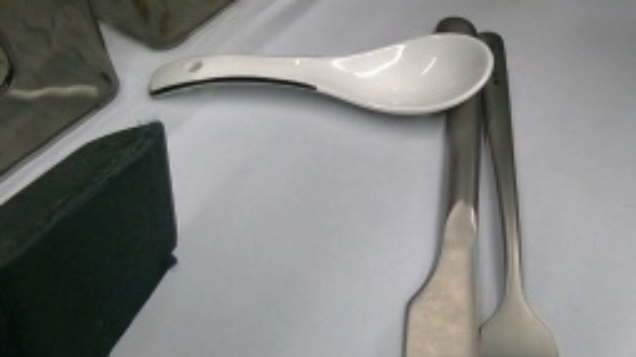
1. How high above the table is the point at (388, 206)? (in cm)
0.0 centimeters.
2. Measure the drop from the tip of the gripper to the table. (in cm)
7.3 centimeters.
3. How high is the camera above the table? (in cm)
15.8 centimeters.
